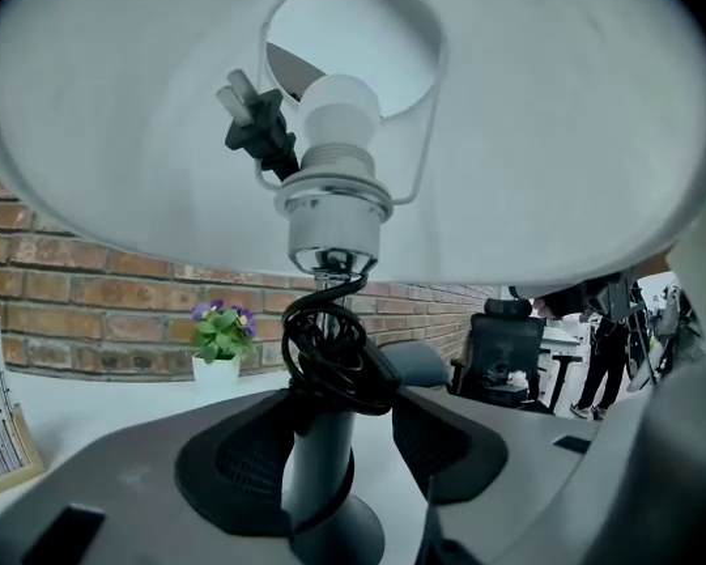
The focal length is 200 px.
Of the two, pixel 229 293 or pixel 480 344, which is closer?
pixel 229 293

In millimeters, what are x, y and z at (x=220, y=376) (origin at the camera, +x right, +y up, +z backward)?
(-214, -151, -260)

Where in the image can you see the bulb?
(340, 122)

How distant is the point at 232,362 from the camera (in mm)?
266

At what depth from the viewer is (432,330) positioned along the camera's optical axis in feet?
3.023

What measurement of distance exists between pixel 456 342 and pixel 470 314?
1.044ft

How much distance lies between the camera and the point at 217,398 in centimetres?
25.2

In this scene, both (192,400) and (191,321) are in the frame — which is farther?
(191,321)

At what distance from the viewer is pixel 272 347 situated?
1.303 ft

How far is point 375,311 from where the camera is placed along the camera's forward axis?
0.634m

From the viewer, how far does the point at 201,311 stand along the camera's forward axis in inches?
10.15

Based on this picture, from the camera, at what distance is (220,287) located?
33.0cm

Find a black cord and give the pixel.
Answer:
(328,351)

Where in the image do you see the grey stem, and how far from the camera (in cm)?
(318,476), 7.4 cm

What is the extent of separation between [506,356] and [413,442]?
1448mm

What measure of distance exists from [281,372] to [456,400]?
1.400 feet

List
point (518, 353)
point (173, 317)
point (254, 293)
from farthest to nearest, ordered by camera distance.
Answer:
point (518, 353)
point (254, 293)
point (173, 317)

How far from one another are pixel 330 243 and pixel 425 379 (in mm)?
727

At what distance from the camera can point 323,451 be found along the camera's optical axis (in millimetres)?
76

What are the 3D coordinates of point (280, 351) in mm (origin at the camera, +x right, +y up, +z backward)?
(-162, -154, -409)
